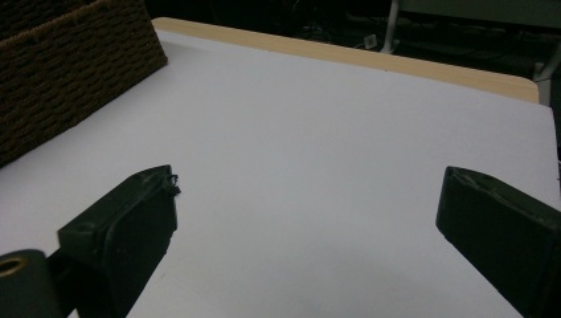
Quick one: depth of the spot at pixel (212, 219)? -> 27.9 centimeters
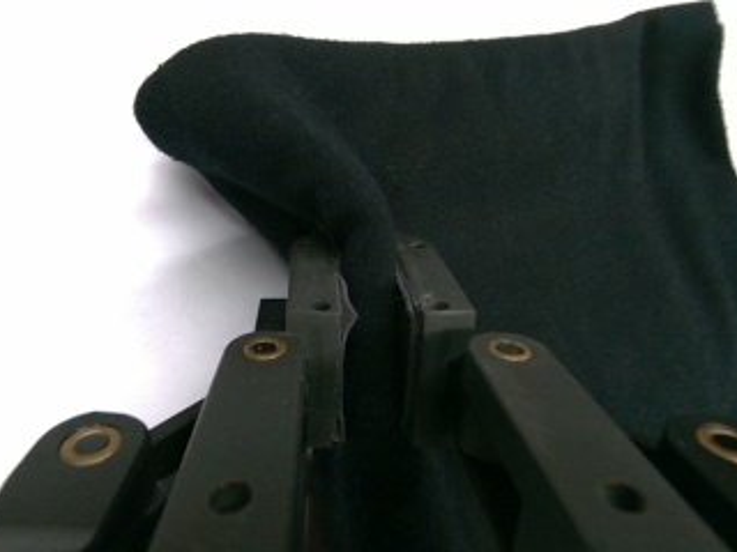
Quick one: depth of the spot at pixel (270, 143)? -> 9.6 centimeters
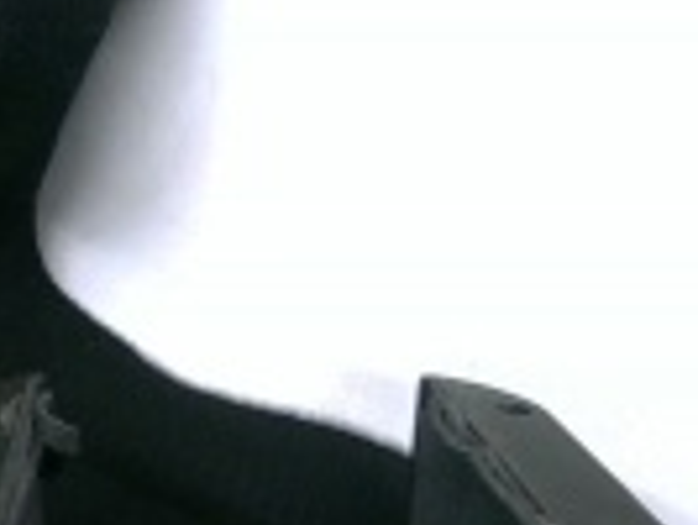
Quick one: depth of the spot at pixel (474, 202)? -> 16.7 centimeters
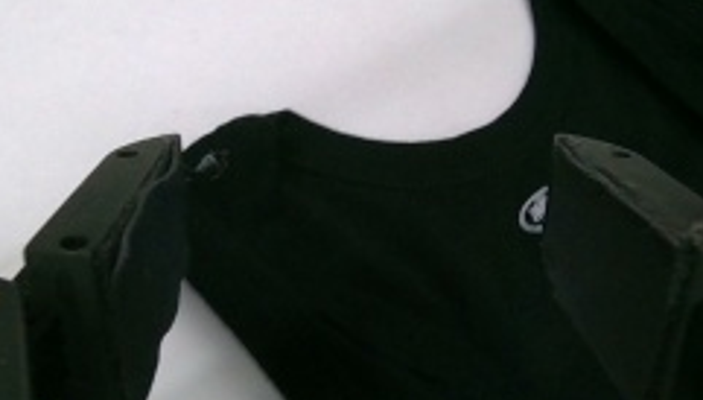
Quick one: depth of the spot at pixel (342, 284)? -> 16.6 centimeters
